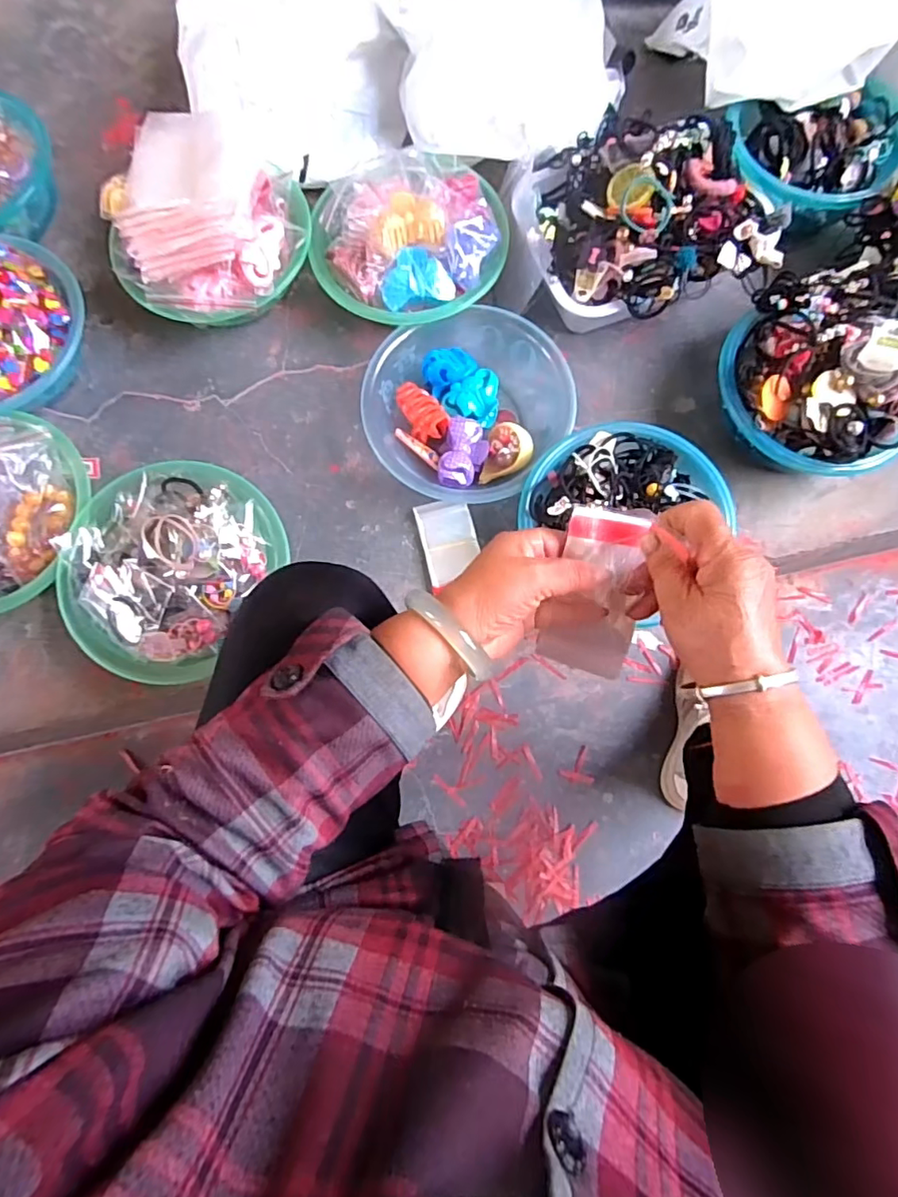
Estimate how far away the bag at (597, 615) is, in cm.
39.3
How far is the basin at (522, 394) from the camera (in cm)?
67.0
